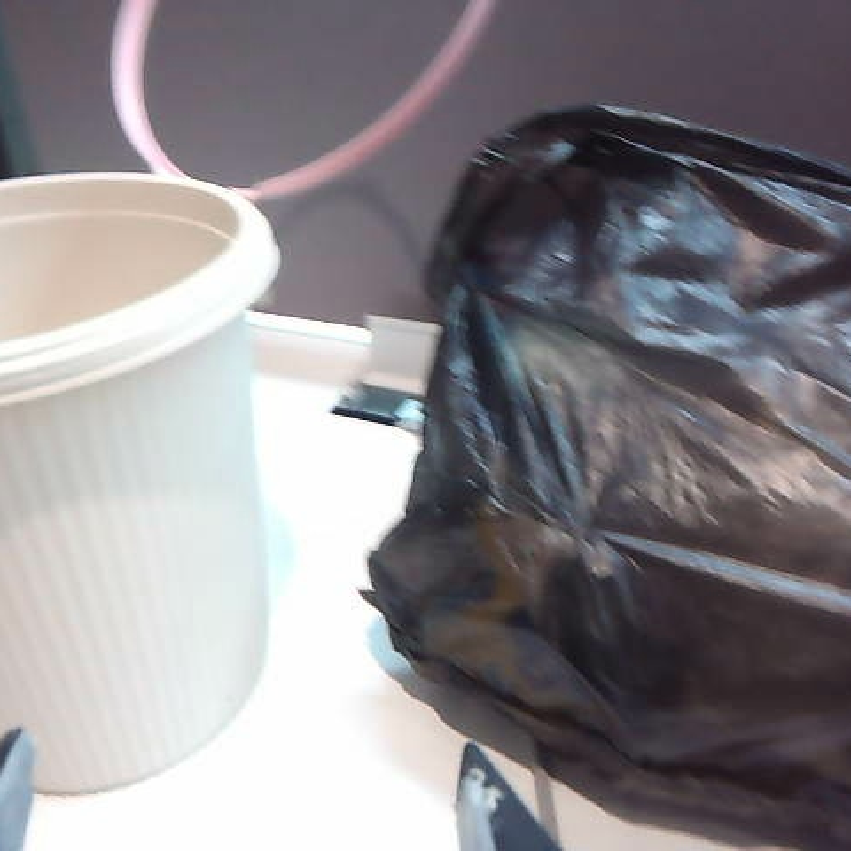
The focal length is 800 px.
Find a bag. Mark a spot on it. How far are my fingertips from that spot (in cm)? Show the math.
Where the fingertips would meet: at (241, 736), depth ≈ 9.6 cm
Bag: at (628, 554), depth ≈ 34.1 cm
Forward = object depth − fingertip depth = 34.1 − 9.6 = 24.5 cm
Right of the fingertips ≈ 14.0 cm
Down from the fingertips ≈ 1.8 cm
Total distance = √(forward² + right² + down²) = √(24.5² + 14.0² + 1.8²) = 28.3 cm
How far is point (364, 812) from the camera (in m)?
0.396
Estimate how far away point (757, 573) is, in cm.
32.4
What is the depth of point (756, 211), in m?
0.385
